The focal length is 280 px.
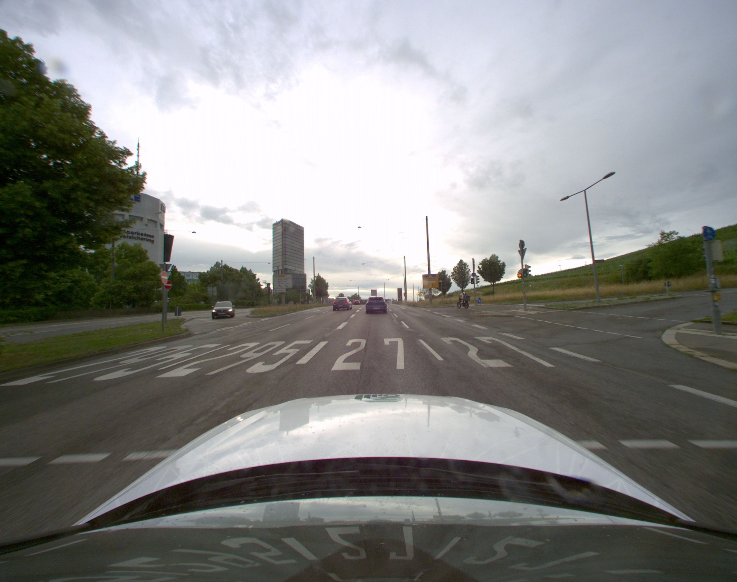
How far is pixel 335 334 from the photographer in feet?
35.2

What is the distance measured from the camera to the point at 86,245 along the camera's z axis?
27.8 feet

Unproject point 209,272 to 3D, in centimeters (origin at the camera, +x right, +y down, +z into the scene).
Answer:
(-3745, -390, 6271)

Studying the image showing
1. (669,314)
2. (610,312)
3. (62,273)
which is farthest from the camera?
(610,312)

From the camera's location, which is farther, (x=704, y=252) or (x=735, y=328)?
(x=704, y=252)

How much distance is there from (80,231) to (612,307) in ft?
80.9

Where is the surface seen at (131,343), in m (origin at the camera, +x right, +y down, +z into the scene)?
(-8.89, 1.97, 10.14)

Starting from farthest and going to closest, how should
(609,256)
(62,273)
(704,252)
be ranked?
(704,252) > (609,256) > (62,273)

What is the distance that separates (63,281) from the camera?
9.36 meters

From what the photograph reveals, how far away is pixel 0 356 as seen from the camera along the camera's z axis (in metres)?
8.09

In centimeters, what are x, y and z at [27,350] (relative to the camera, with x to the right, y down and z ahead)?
(-1234, 216, 983)

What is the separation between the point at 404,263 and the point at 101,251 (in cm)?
6014

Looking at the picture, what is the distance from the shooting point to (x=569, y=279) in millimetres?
56387

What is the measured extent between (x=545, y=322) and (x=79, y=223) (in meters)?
17.8

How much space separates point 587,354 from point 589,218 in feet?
57.2

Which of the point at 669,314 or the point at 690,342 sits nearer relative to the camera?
the point at 690,342

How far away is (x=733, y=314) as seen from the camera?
9.96 metres

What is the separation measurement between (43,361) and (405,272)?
202ft

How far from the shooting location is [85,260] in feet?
30.9

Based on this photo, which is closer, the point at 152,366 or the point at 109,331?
the point at 152,366

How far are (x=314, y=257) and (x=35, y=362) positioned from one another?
2375 inches

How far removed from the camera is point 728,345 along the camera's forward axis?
653cm

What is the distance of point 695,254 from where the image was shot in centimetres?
2849
